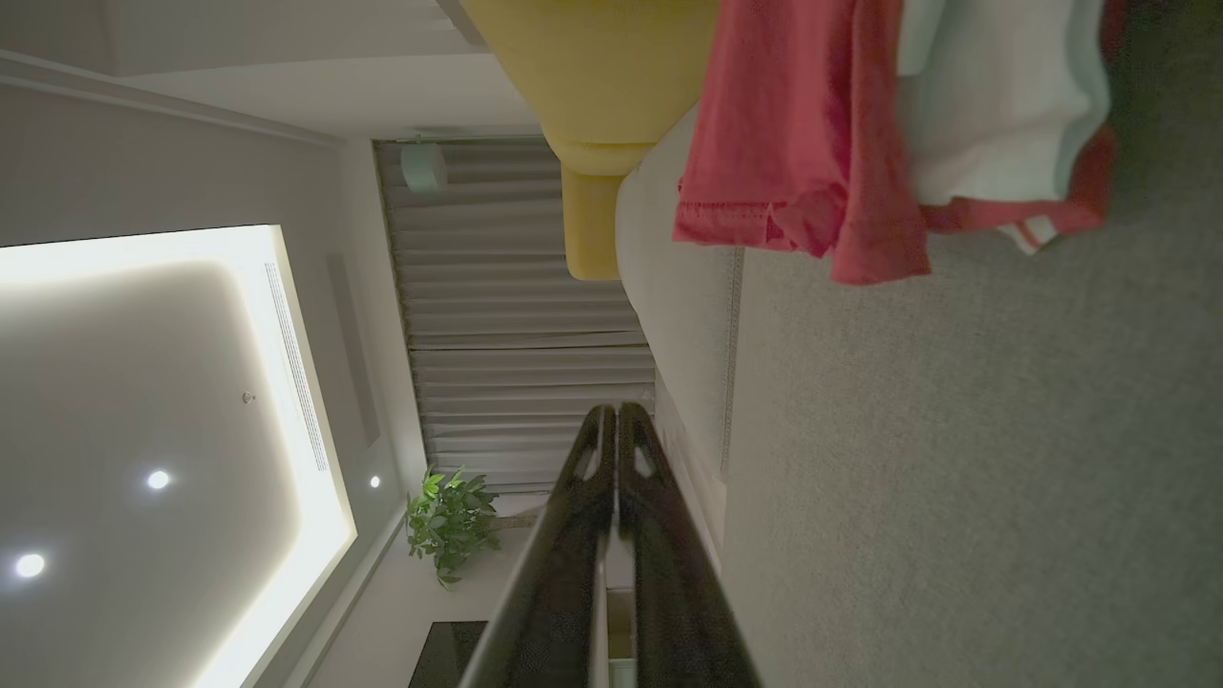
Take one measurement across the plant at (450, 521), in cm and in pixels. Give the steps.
Real size ≈ 74.0 cm
Opposite edges: (410, 553), (488, 492)
Apparent size = √((488 - 410)² + (553 - 492)²) = 99 px
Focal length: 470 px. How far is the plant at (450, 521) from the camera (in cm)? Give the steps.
Depth = focal length · real size / apparent size = 470 · 74.0 / 99 = 351.3 cm
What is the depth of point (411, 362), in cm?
379.1
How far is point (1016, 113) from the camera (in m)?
0.099
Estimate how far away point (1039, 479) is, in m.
0.122
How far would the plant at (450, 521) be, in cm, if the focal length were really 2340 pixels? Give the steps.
Depth = focal length · real size / apparent size = 2340 · 74.0 / 99 = 1749.1 cm
